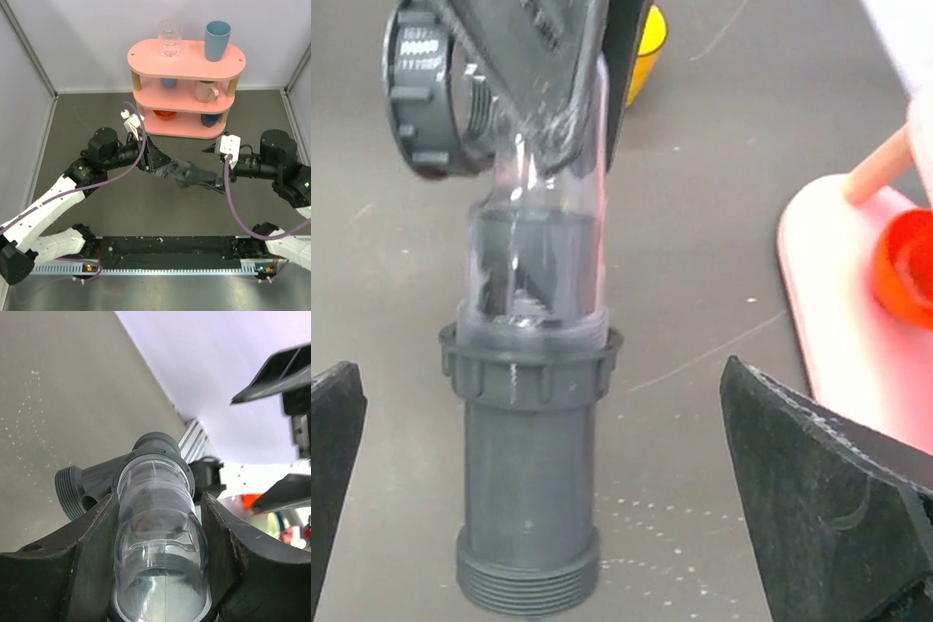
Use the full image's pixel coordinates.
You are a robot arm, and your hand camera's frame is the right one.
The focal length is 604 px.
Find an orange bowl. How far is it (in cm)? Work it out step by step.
Location: (921, 268)
Opposite edges: (891, 219), (930, 329)
Span in pixels = √((930 - 891)² + (329 - 219)²) = 117 px
Real span ≈ 9.7 cm
Distance = focal length × real span / span in pixels = 604 × 9.7 / 117 = 50.1 cm
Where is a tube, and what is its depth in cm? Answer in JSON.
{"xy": [531, 229], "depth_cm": 19.4}
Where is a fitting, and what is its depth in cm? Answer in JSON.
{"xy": [531, 491], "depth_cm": 20.7}
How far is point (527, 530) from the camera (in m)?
0.209
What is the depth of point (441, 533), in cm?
42.0
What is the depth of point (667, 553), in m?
0.447
